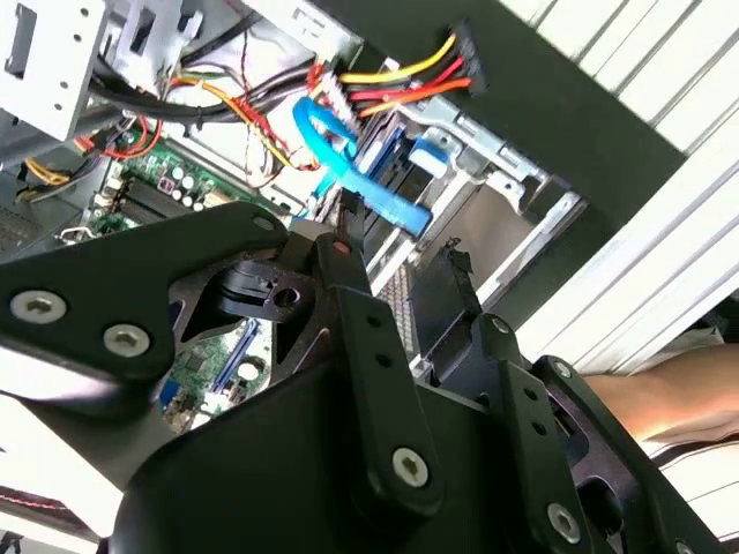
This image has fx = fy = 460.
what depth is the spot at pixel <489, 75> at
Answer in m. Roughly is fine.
Around 0.17 meters

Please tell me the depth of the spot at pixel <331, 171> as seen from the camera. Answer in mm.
Around 175 millimeters

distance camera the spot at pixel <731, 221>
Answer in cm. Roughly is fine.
Around 38 centimeters

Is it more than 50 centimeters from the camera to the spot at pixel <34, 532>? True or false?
False

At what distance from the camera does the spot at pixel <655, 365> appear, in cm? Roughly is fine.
Around 47 centimeters

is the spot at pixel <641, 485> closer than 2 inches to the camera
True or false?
False

